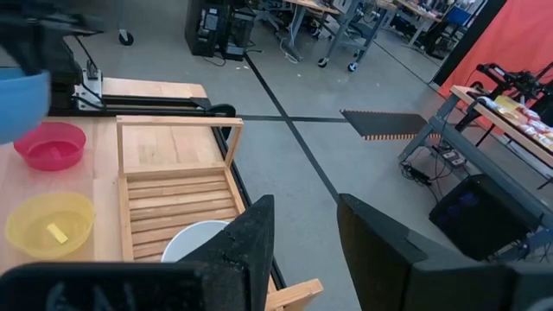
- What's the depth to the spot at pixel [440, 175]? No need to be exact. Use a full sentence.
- The depth of the spot at pixel [440, 175] is 262 cm.
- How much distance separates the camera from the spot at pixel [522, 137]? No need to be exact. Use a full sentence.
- Along the camera's viewing axis, the spot at pixel [522, 137] is 191 cm out.
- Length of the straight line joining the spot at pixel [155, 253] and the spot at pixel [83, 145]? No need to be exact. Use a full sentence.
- Measured point to point, the spot at pixel [155, 253] and the spot at pixel [83, 145] are 30 cm apart.
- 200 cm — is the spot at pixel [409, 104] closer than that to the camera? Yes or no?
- No.
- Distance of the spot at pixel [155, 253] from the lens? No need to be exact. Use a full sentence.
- Relative to the camera, the spot at pixel [155, 253] sits at a depth of 52 cm.
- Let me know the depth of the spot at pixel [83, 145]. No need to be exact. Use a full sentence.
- The spot at pixel [83, 145] is at a depth of 61 cm.
